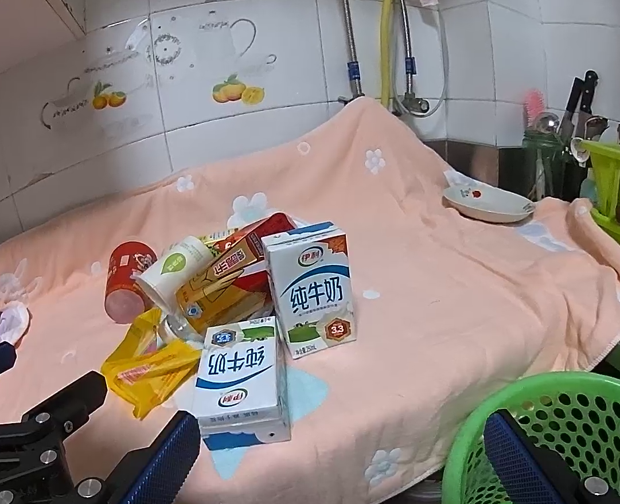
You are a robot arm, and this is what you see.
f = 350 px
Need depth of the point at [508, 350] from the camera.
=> 28.4 cm, roughly.
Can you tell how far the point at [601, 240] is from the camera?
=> Close to 38.9 cm.
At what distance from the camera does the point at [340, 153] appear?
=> Somewhere near 66.3 cm.
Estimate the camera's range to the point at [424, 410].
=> Looks like 25.0 cm.
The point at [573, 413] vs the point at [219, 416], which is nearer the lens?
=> The point at [219, 416].
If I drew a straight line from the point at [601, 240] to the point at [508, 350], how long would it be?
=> Estimated: 28.7 cm.
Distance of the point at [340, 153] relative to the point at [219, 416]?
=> Straight line: 55.4 cm.
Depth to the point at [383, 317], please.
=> Roughly 35.3 cm.
